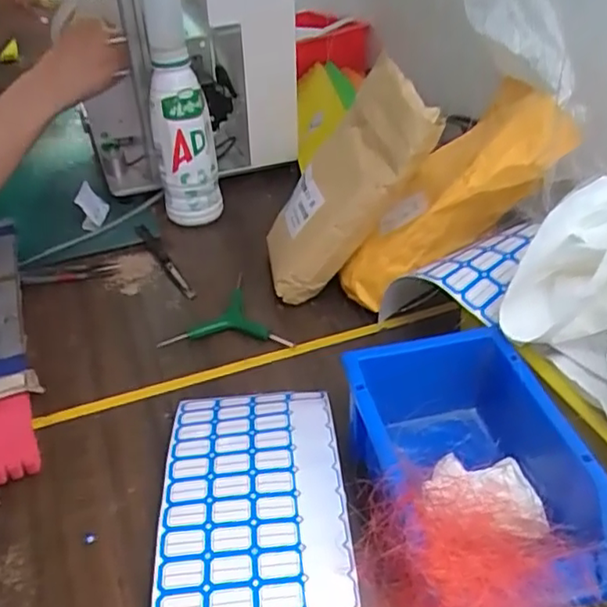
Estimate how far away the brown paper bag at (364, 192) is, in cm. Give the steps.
Edge pixels: (415, 88), (279, 297)
Physical size across the view ≈ 23.4 cm
Size in pixels = √((415 − 279)² + (297 − 88)²) = 249 px
Focal length ≈ 630 px
Distance from the camera = focal length × physical size / size in pixels = 630 × 23.4 / 249 = 59.2 cm
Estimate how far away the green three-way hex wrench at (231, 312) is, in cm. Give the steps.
Edge pixels: (157, 344), (294, 344)
Physical size across the view ≈ 13.4 cm
Size in pixels = 294 − 157 = 137 px
Distance from the camera = focal length × physical size / size in pixels = 630 × 13.4 / 137 = 61.6 cm
